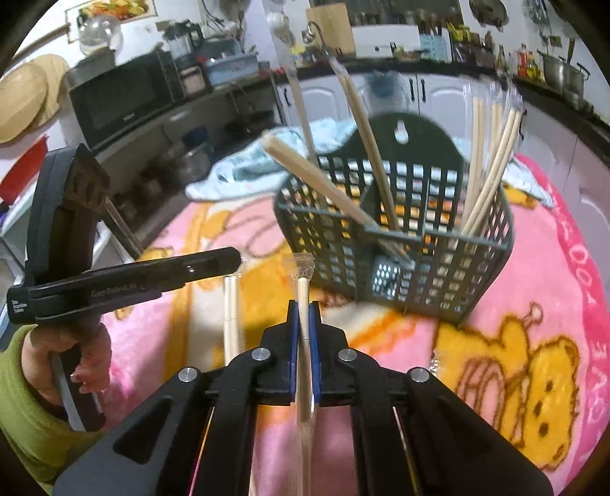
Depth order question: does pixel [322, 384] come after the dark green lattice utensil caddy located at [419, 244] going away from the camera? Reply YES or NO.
NO.
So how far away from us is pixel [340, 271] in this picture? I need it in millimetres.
Approx. 206 millimetres.
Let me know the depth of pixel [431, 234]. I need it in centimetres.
Approx. 13.0 centimetres.
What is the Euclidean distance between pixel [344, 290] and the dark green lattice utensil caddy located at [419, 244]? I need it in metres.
Approx. 0.104 metres.
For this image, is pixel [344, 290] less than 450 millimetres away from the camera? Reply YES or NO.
YES.
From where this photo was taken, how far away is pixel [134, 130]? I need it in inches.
Approx. 22.7 inches.
